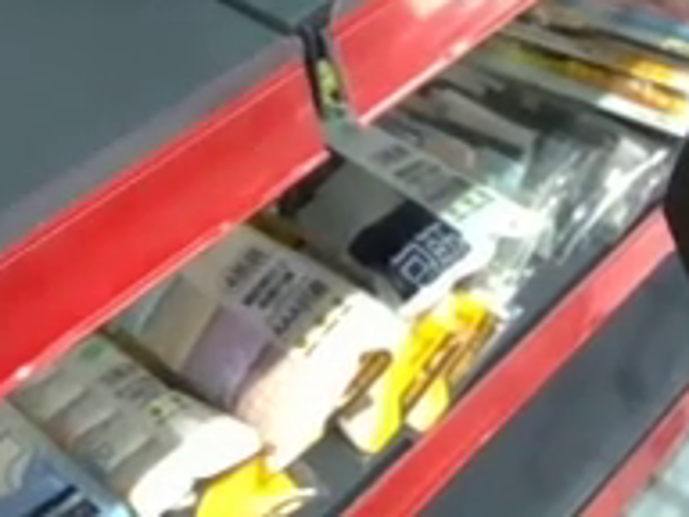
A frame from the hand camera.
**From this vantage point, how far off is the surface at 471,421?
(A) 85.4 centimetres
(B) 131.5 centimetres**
A

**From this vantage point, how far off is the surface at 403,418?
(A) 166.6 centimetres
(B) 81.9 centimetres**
B

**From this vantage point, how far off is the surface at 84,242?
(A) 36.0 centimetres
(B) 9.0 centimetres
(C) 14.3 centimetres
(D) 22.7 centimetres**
A

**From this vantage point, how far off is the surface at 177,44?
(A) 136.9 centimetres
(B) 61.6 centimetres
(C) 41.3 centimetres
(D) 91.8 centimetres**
C

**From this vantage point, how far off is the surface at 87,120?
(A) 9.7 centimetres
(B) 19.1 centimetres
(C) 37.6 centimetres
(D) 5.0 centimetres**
C

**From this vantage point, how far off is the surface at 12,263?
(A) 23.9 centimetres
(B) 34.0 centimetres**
B

